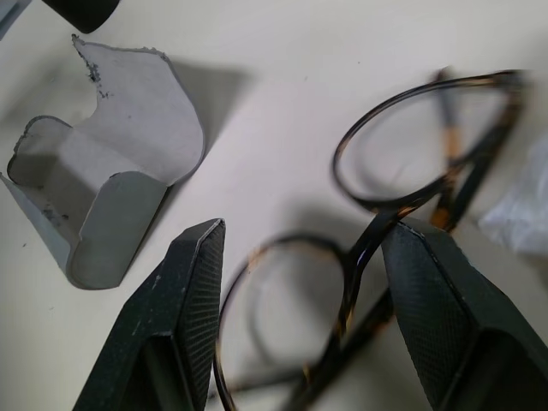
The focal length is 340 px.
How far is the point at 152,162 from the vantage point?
0.189 meters

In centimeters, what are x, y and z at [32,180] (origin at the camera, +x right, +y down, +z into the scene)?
(-17.1, -1.7, 24.1)

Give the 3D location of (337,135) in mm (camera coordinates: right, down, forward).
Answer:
(27, -28, 137)

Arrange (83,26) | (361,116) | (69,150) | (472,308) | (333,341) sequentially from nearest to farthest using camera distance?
(472,308)
(333,341)
(361,116)
(69,150)
(83,26)

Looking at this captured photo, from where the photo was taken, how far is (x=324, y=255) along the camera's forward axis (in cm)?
11.9

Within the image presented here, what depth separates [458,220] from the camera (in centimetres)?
9.9

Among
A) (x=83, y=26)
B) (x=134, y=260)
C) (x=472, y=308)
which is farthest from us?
(x=83, y=26)

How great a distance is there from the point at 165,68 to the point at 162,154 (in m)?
0.046

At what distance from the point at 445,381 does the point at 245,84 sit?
0.516 feet

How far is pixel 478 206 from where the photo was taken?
0.330 ft

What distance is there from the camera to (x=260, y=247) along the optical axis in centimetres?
13.5

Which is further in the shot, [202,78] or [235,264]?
[202,78]

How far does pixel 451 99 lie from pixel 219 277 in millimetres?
99

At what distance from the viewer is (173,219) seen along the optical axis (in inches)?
6.64

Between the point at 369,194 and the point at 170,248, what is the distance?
0.241ft

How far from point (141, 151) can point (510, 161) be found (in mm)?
179

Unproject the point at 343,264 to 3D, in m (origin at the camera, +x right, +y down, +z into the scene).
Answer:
(0.024, 0.020, 0.112)

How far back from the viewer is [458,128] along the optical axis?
114mm

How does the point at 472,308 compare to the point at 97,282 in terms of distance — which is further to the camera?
the point at 97,282

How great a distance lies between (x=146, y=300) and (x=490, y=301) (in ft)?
0.206

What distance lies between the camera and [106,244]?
0.497 ft

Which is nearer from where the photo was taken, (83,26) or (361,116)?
(361,116)

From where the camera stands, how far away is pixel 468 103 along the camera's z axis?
0.115 m
